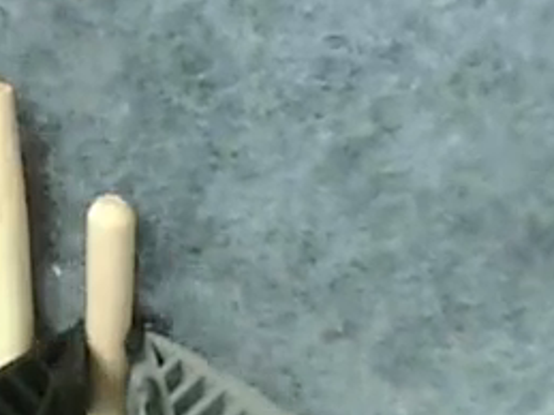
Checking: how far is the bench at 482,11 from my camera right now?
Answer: Approximately 0.109 m.
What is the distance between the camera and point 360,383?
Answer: I'd say 0.131 m.
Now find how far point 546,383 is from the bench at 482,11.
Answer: Approximately 0.052 m.
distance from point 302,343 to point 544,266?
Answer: Best guess: 0.031 m.
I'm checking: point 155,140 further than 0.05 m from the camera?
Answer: Yes.
